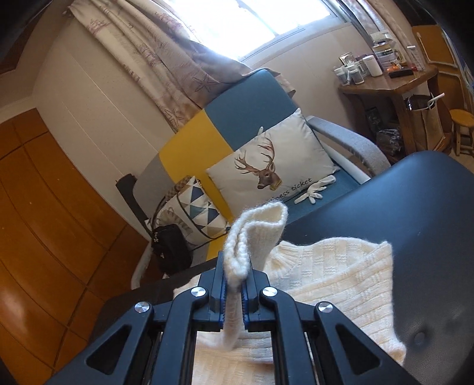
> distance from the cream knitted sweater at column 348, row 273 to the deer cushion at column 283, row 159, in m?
About 0.553 m
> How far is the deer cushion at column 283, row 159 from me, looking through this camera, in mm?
About 674 mm
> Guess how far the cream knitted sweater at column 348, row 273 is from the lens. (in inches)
About 7.7 in
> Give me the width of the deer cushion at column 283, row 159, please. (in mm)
About 294 mm
